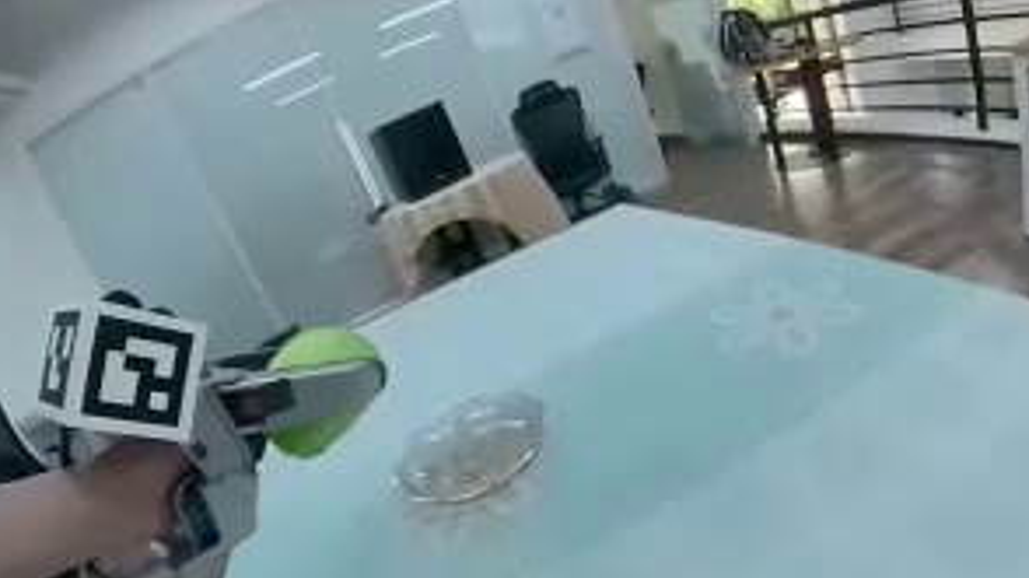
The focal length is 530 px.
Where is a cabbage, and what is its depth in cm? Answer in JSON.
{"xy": [320, 432], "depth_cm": 33.1}
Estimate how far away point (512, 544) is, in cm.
40.3
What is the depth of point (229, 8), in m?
2.97
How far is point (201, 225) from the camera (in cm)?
334.6
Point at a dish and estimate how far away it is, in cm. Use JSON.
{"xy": [470, 453], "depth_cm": 51.2}
